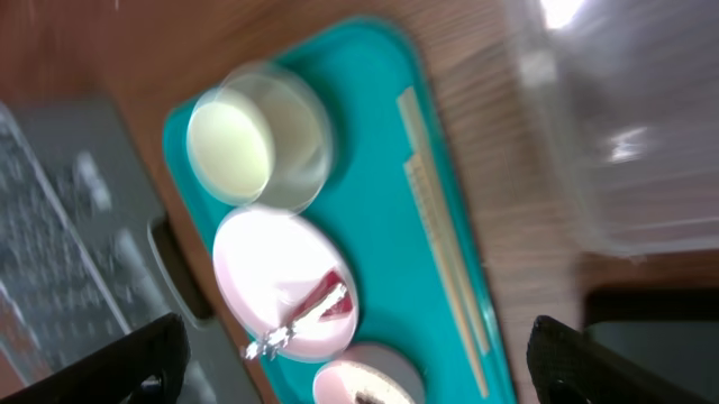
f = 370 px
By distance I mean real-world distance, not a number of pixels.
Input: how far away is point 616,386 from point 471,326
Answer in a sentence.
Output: Measured point to point, point 471,326 and point 616,386 are 11.0 inches apart.
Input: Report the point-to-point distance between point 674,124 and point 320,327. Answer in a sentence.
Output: A string stretched from point 674,124 to point 320,327 would measure 13.8 inches.
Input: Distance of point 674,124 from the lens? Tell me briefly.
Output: The depth of point 674,124 is 8.6 inches.
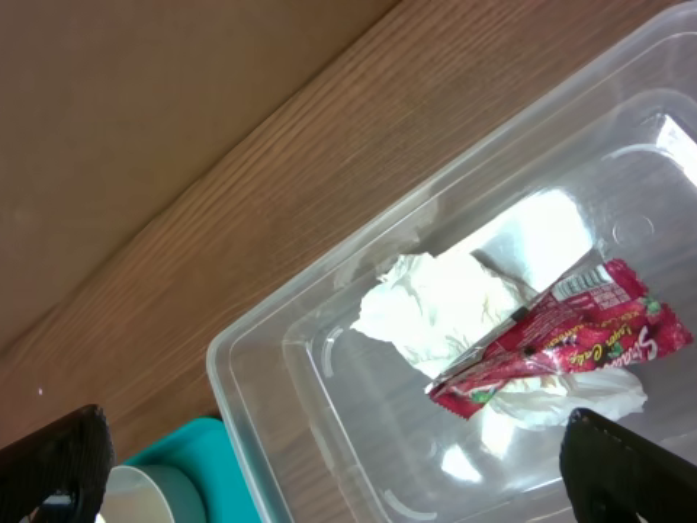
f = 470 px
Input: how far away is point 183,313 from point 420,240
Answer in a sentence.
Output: Measured point to point, point 420,240 and point 183,313 are 10.1 inches apart.
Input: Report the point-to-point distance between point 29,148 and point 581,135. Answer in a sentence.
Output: A string stretched from point 29,148 to point 581,135 would measure 14.7 inches.
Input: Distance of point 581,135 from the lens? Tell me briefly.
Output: The depth of point 581,135 is 11.4 inches.
